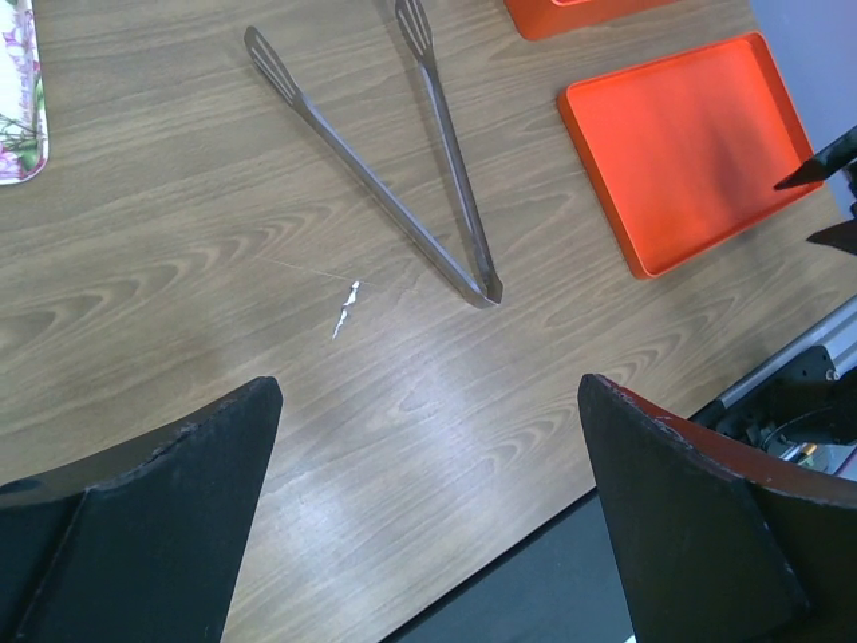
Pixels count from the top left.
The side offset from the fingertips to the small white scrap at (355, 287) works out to 5.6 cm left.
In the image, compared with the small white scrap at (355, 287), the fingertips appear lower.
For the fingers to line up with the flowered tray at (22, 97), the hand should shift 26.0 cm left.
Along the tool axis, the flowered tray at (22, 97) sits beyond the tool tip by 24.3 cm.
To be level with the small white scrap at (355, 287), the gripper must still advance 19.4 cm.
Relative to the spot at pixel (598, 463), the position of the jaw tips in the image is higher.
